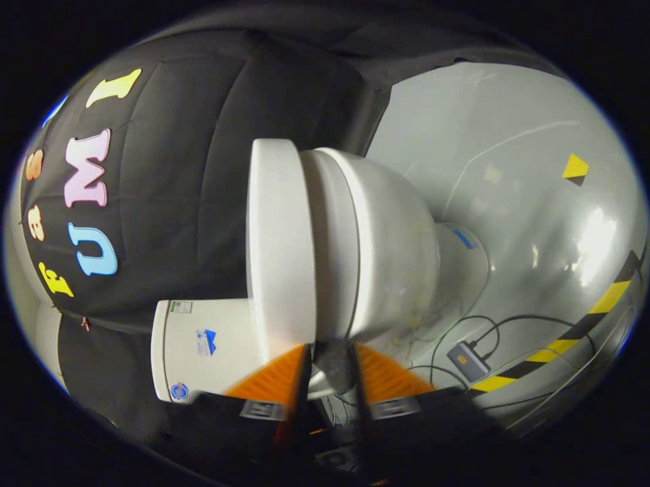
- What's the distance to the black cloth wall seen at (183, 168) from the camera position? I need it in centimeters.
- 55.7 centimetres
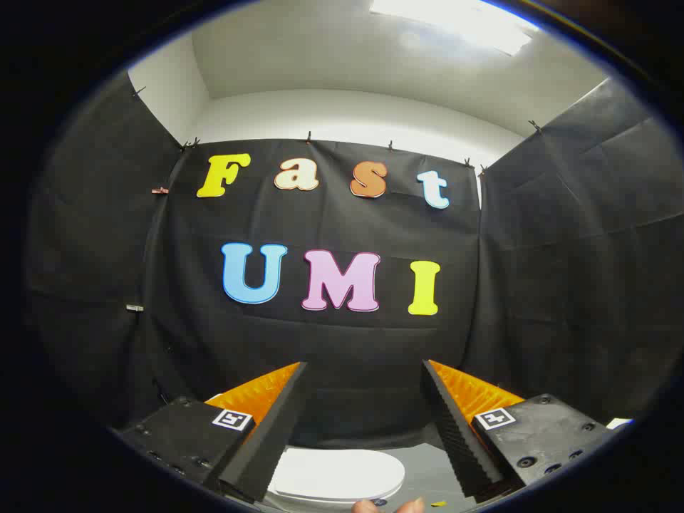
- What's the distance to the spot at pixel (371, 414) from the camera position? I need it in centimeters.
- 91.0 centimetres
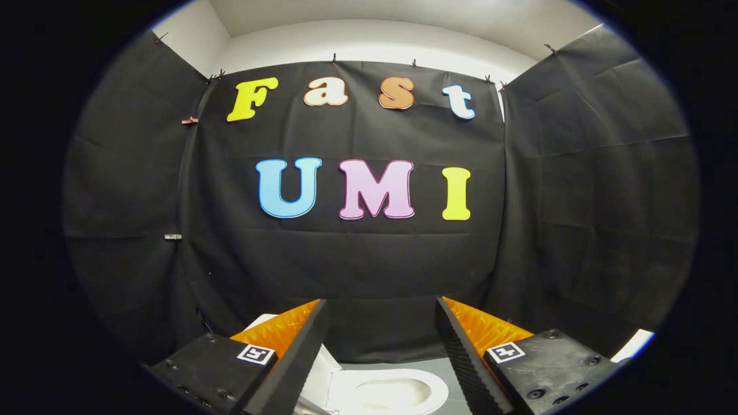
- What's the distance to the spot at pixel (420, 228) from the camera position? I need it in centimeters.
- 102.2 centimetres
